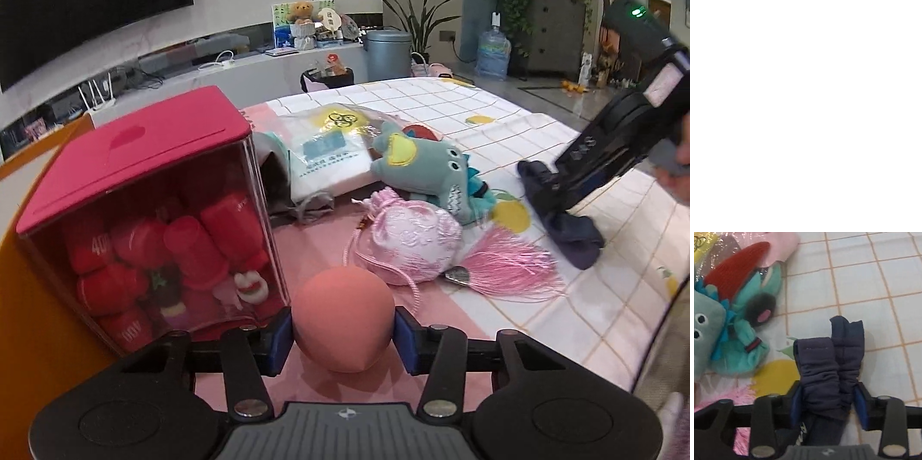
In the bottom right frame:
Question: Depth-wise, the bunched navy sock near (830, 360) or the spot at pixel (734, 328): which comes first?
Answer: the bunched navy sock near (830, 360)

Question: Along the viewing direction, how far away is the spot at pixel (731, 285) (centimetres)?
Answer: 18.7 centimetres

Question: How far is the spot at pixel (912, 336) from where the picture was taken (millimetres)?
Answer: 181 millimetres

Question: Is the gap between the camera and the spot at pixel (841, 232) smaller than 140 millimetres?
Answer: no

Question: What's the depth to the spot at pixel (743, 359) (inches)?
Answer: 7.4 inches

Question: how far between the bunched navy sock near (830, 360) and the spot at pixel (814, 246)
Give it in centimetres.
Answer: 16.5 centimetres

